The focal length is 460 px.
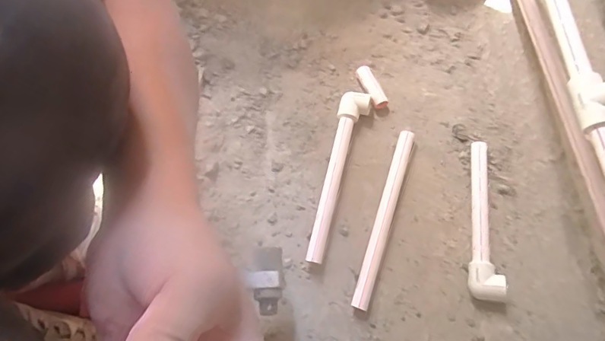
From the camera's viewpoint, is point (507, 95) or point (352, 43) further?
point (352, 43)

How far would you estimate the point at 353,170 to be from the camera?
638 millimetres

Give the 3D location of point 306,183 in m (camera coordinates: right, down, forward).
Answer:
(0.006, 0.018, 0.632)

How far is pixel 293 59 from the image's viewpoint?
703mm

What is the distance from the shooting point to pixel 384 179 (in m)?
0.63

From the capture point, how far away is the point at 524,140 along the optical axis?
61.4cm

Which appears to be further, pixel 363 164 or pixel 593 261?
pixel 363 164

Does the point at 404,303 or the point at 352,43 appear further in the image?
the point at 352,43

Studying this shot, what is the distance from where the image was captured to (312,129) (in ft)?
2.16

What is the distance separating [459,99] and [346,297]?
320mm

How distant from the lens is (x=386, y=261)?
23.25 inches

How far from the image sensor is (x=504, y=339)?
1.776 ft

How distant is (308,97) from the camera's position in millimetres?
682

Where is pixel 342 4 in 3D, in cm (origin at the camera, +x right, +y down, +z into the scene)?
(6.4, -26.4, 73.9)

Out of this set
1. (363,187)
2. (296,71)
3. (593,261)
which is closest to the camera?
(593,261)

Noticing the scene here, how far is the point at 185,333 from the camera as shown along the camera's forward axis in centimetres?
17.9

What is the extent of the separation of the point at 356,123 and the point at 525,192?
0.788 ft

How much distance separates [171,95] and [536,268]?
48.6 cm

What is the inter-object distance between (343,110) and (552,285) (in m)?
0.34

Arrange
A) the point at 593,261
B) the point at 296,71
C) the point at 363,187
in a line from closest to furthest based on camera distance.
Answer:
the point at 593,261, the point at 363,187, the point at 296,71

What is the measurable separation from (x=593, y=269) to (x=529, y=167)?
0.14 metres

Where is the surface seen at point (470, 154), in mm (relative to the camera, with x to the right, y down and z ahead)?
(228, -21, 631)

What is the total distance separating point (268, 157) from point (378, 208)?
16.9cm
